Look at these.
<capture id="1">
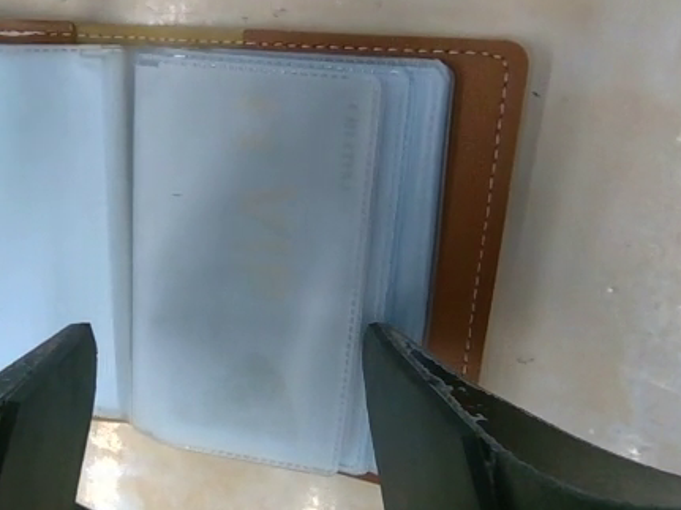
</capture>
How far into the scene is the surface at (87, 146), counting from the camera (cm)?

15.1 cm

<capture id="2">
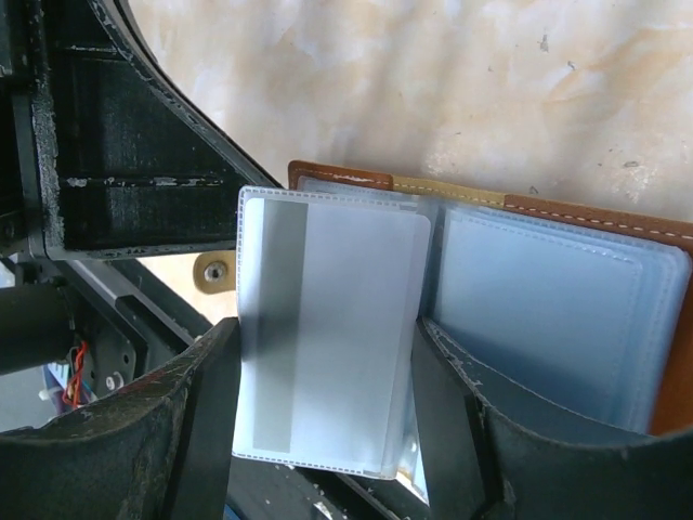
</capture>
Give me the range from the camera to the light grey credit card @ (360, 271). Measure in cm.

14.0 cm

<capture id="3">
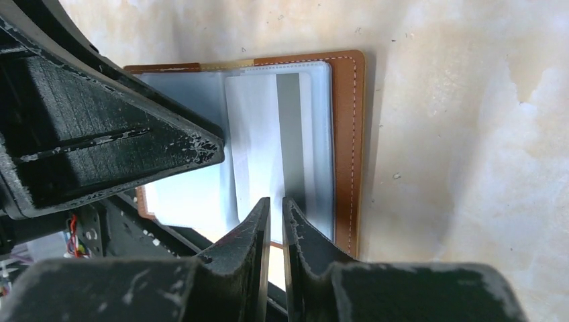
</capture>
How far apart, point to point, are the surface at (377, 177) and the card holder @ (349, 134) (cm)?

2.2 cm

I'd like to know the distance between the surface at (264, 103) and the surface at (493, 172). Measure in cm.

9.9 cm

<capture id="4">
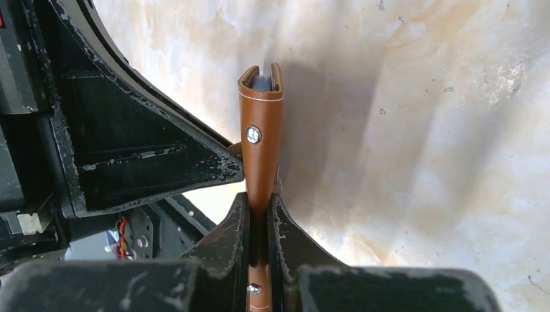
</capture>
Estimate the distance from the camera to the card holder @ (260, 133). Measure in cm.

11.0 cm

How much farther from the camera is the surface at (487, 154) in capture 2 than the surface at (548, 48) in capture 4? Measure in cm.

6.1 cm

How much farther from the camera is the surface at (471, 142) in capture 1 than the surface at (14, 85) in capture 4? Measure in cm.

3.8 cm

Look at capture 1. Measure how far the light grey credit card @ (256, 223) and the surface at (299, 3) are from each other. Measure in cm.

4.8 cm

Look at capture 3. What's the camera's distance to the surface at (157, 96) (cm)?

15.1 cm

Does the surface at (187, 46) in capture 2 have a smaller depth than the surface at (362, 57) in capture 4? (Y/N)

N

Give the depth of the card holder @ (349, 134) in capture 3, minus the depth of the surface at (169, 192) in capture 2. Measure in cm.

-2.9 cm

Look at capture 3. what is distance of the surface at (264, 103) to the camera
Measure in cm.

14.4 cm

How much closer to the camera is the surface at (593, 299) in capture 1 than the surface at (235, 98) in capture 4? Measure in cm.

6.3 cm

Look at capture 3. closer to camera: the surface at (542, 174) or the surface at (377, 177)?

the surface at (542, 174)

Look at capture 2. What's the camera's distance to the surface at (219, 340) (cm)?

11.7 cm

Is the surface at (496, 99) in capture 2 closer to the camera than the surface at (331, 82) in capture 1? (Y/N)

N

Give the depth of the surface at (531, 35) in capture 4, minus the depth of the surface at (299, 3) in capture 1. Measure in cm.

-4.1 cm

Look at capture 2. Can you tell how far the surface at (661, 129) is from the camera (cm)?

13.3 cm

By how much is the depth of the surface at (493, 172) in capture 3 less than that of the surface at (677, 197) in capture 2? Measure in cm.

3.2 cm

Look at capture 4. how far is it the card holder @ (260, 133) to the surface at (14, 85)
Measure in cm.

8.8 cm

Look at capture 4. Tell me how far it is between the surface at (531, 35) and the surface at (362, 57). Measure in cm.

6.1 cm

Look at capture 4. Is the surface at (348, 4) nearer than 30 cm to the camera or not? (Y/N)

Y

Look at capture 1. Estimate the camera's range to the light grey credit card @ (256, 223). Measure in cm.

14.9 cm

